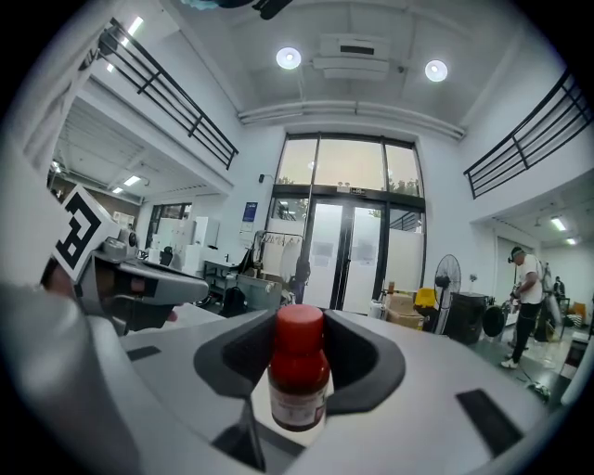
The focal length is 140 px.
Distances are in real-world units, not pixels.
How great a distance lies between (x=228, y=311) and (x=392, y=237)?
3.387 meters

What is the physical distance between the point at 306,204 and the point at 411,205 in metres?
2.400

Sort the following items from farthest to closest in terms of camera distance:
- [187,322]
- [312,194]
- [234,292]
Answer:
[312,194] > [234,292] > [187,322]

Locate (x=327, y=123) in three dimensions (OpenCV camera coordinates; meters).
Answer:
(0.728, -3.063, 3.022)

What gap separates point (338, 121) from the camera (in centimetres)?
292.2

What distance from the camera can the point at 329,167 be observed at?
10.319 feet

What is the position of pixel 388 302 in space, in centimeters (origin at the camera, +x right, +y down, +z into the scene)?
(153.2, 107.7, 206.4)

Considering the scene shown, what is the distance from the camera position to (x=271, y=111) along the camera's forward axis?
3.024 metres

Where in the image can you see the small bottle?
(300, 366)

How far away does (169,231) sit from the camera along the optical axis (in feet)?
10.454

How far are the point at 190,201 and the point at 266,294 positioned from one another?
3.643 metres

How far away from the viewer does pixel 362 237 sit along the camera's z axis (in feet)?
9.110

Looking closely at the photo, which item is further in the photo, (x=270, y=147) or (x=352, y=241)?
(x=270, y=147)

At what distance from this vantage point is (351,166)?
10.022ft

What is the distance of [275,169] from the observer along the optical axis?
320.0 cm

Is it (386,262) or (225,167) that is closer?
(386,262)

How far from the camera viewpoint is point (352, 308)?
2614 mm

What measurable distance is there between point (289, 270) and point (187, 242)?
2434 millimetres
